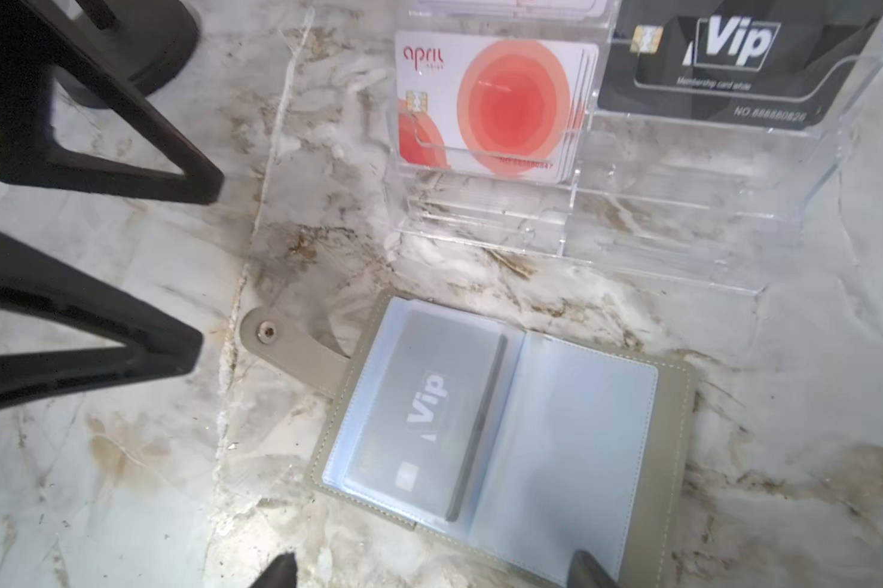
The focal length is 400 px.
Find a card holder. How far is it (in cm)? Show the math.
Pixel: (506, 437)
Edges: (340, 385), (678, 494)
Span in the image = √((678 - 340)² + (494 - 385)²) = 355 px
Real span ≈ 15.7 cm
Distance from the camera = focal length × real span / span in the image = 400 × 15.7 / 355 = 17.7 cm
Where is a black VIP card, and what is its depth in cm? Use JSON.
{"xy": [721, 56], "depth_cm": 16.3}
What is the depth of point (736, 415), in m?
0.183
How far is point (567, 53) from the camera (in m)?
0.171
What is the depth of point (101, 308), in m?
0.093
